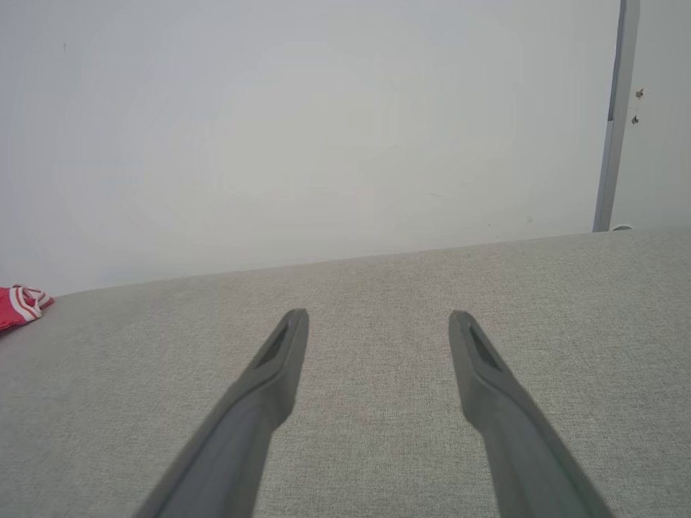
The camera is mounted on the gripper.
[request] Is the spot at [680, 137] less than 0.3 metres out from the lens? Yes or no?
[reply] no
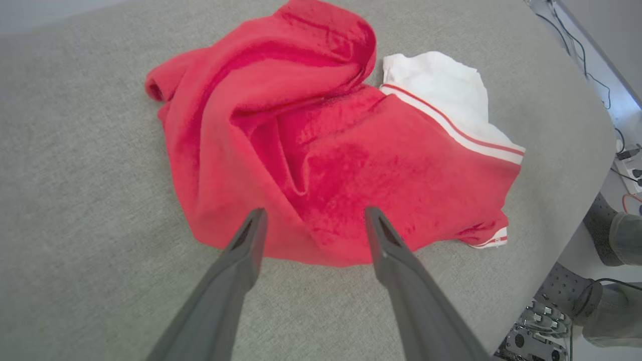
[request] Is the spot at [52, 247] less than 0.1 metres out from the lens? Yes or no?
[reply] no
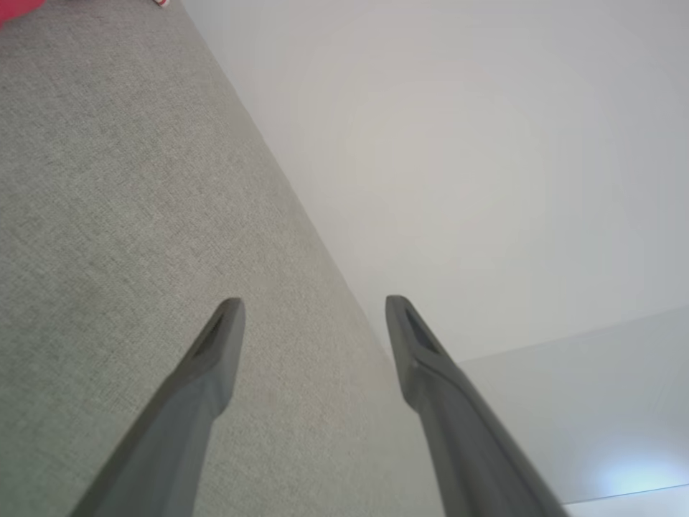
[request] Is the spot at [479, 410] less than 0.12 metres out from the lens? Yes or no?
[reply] yes
